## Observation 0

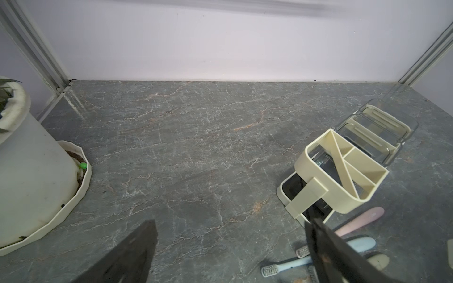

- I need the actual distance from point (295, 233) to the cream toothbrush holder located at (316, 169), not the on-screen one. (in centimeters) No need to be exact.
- 12 cm
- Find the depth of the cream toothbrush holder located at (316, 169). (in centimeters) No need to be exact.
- 19 cm
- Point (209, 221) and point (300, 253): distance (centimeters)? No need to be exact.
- 14 cm
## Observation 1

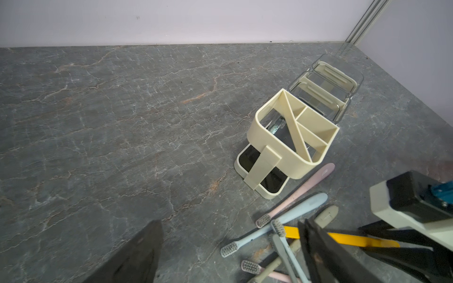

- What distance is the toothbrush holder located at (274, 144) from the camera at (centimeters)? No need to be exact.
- 17 cm
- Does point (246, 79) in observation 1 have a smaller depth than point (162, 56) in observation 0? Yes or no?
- yes
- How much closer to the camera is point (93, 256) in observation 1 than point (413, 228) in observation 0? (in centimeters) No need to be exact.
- 9 cm
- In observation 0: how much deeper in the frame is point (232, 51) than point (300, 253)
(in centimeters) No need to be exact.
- 24 cm
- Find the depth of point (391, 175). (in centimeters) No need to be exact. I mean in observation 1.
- 31 cm
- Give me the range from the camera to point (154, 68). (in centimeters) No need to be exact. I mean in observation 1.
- 35 cm
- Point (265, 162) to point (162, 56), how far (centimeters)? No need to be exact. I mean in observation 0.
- 39 cm
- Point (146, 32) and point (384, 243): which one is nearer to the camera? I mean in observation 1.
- point (384, 243)
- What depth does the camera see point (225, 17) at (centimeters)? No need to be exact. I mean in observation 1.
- 44 cm
